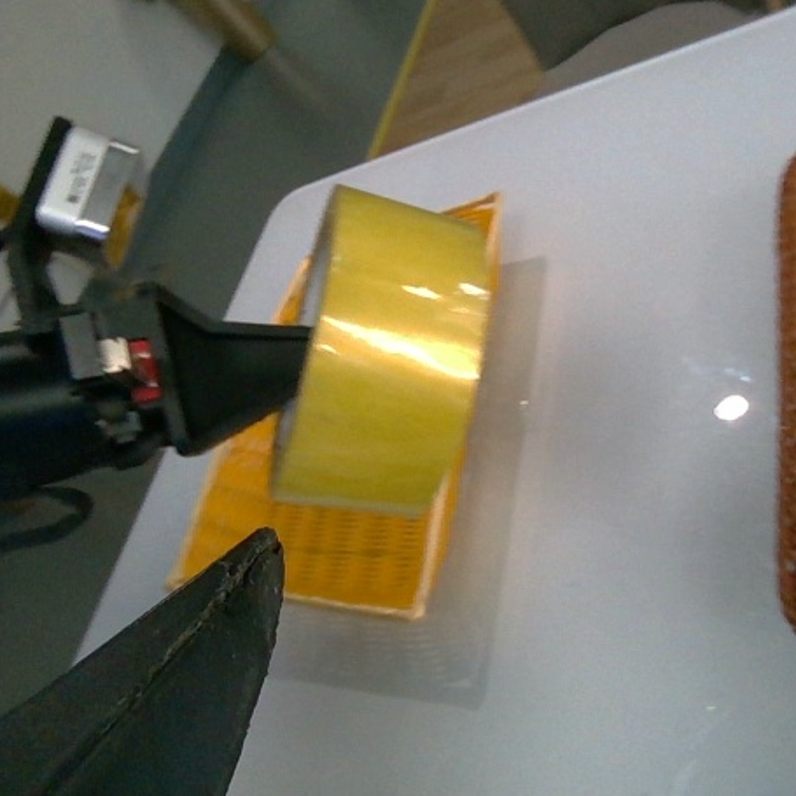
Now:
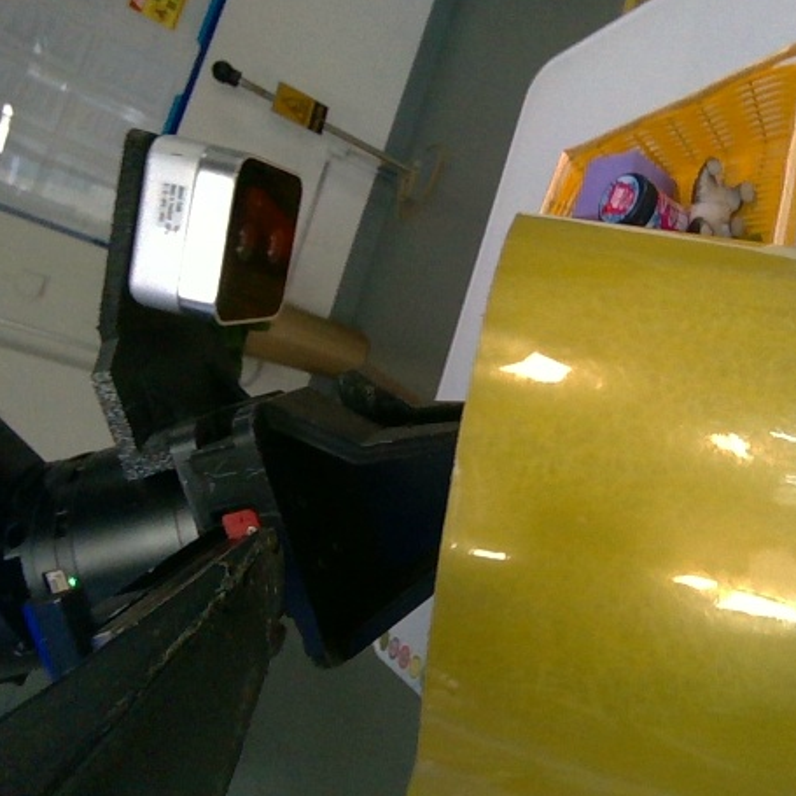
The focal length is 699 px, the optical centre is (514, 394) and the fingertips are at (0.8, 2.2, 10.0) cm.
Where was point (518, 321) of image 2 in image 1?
[351, 231]
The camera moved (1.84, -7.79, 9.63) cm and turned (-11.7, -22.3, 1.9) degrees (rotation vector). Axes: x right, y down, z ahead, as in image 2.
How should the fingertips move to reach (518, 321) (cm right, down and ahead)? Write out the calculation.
Same point in image 1: (351, 231)
Lens distortion: small
Corrected for the turn = (351, 231) rotated by (11.7, 22.3, -1.9) degrees = (618, 74)
Shift in y = 74 - 321 = -247 px
Pixels from centre = 74 - 394 = -320 px
Depth = (focal length · move down - pixels from centre · move ahead) / shift = (699 · (-7.79) - (-320) · 9.63) / (-247) = (-5445.21 - (-3081.6)) / (-247) = -2363.61 / (-247) = 9.6 cm
Right of the camera = (x - centre x) · depth / focal length = (518 - 514) · 9.6 / 699 = 0.1 cm
Down from the camera = (y - centre y) · depth / focal length = (321 - 394) · 9.6 / 699 = -1.0 cm
Offset = (right, down, depth) - fingertips = (0.1, -1.0, 9.6) - (0.8, 2.2, 10.0) = (-0.7, -3.2, -0.4) cm
Between the fingers? no
